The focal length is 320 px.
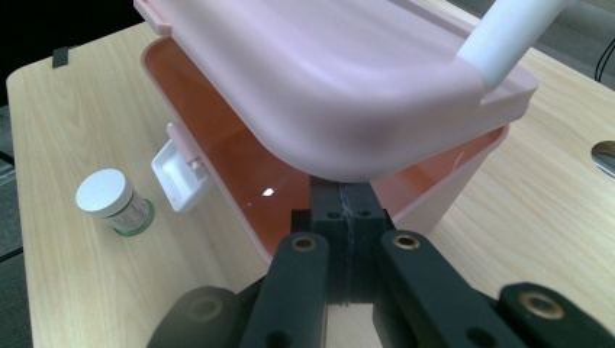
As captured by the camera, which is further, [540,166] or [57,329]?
[540,166]

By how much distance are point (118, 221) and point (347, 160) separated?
25.4 cm

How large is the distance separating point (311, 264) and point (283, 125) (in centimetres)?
4.0

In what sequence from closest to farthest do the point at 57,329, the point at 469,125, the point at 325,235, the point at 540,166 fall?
the point at 325,235
the point at 469,125
the point at 57,329
the point at 540,166

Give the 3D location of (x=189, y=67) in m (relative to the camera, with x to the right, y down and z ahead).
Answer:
(-0.099, -0.089, 0.264)

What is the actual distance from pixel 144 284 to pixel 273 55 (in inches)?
9.96

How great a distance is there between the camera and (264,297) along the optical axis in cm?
5.6

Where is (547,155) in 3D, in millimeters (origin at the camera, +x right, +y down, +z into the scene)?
(234, -17, 304)

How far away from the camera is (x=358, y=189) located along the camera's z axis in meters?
0.09

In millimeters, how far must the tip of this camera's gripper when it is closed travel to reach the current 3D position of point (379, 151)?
31

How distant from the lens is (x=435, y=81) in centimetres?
8.5

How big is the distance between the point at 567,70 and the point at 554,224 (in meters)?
0.21

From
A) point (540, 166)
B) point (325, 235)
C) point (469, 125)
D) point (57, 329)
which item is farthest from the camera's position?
point (540, 166)

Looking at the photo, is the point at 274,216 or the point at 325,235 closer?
the point at 325,235

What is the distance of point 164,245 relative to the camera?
28.2cm

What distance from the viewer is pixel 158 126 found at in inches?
14.33

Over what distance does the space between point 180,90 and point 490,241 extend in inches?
11.48

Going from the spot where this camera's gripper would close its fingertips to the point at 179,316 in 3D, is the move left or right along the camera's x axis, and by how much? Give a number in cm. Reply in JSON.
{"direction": "left", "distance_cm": 3.1}

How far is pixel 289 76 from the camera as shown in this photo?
82 millimetres

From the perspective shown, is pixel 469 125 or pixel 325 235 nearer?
pixel 325 235

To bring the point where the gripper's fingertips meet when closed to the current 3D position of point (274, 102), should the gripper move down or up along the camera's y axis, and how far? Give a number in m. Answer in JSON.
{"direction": "up", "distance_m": 0.026}

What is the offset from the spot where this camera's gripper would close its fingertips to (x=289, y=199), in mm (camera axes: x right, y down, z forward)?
(-25, 18, 186)

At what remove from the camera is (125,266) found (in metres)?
0.27

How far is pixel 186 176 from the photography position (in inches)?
7.63

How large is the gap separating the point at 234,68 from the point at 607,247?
32.1 centimetres

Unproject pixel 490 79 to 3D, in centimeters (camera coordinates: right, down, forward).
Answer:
(5.5, -2.8, 9.3)

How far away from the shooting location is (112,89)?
0.41 m
